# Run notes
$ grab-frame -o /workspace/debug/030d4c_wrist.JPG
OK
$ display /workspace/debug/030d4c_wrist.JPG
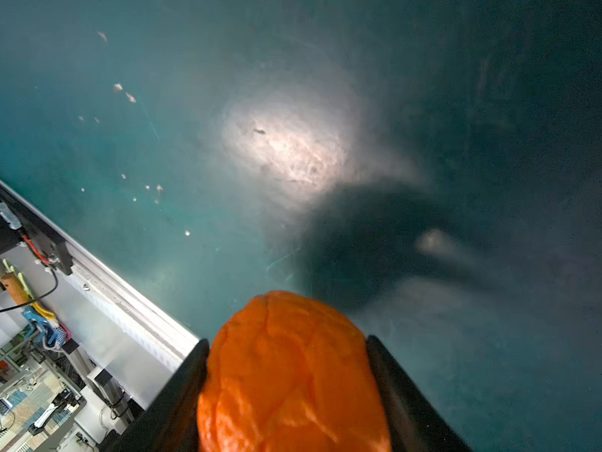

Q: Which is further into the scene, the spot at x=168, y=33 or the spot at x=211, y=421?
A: spot at x=168, y=33
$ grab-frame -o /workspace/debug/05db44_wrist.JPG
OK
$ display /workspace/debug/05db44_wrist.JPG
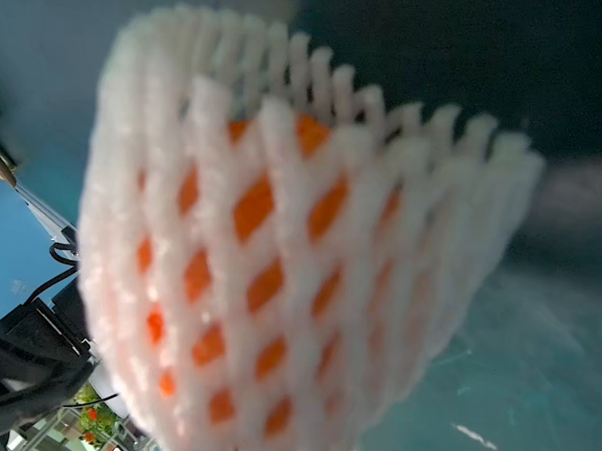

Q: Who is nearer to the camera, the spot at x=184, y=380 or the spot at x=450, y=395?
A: spot at x=184, y=380
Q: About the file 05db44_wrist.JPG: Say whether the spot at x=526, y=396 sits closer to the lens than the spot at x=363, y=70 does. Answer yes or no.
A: no
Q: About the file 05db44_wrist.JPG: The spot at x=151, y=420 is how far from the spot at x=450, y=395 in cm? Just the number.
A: 10.6
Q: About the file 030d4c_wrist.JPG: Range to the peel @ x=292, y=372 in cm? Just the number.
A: 7.2
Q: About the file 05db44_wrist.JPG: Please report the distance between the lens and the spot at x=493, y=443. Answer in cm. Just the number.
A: 14.2
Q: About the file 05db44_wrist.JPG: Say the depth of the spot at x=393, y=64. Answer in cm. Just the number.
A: 7.4
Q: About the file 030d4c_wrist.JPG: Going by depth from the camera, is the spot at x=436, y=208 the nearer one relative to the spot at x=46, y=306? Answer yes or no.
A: yes
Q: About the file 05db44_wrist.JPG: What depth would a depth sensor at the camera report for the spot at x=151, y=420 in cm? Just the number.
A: 6.6
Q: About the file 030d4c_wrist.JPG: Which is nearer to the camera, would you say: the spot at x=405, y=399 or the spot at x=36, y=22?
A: spot at x=405, y=399
